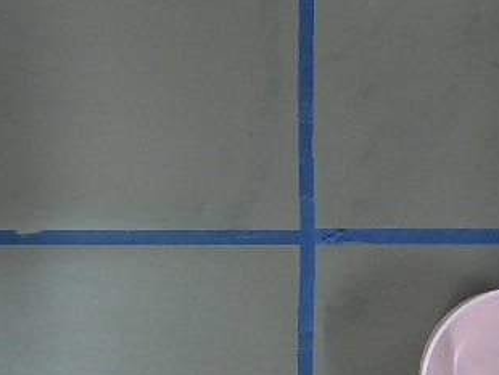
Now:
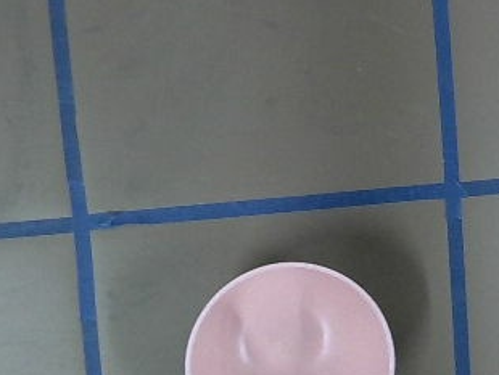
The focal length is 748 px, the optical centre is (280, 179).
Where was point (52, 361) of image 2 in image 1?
[266, 367]
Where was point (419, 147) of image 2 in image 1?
out of view
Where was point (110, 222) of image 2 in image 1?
[335, 238]
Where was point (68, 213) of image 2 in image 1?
[297, 226]
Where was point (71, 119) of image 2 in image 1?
[309, 138]
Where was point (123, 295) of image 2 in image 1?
[339, 309]
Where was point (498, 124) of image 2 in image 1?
out of view
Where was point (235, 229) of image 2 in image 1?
[451, 255]
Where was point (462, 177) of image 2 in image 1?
out of view
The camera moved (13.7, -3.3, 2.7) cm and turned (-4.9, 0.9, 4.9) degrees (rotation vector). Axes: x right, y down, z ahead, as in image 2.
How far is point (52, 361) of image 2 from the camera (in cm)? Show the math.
Match in image 1: (266, 367)
Lens distortion: small
Without the rotation = (266, 367) rotated by (4.9, -0.9, -4.9) degrees = (268, 301)
Parallax in x = 268 - 52 = 216 px
Pixels from centre = 268 - 280 = -12 px
Depth = (focal length * move right - pixels from centre * move ahead) / parallax = (748 * 13.7 - (-12) * 2.7) / 216 = (10247.6 - (-32.4)) / 216 = 10280 / 216 = 47.6 cm
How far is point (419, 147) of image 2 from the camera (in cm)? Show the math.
Match in image 1: out of view, so can't triangulate
Estimated depth ~ 47.6 cm
